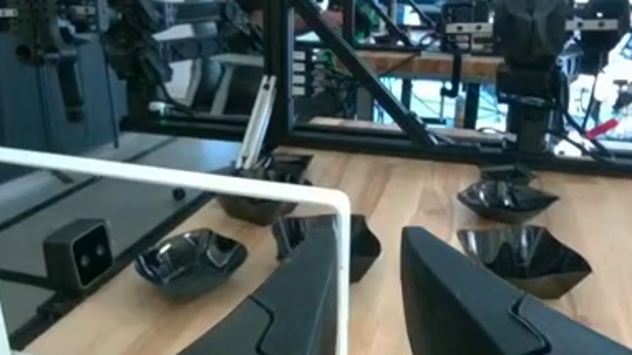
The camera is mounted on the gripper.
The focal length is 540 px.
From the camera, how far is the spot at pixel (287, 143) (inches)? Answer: 32.9 in or so.
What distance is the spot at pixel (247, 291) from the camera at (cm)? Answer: Maybe 44.8 cm.
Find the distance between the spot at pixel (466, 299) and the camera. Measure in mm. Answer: I'd estimate 75 mm.
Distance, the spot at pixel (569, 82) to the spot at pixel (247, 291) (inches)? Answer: I'd say 19.9 in.
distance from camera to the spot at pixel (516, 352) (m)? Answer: It's about 0.062 m away.
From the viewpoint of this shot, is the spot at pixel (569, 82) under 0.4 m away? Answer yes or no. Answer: no
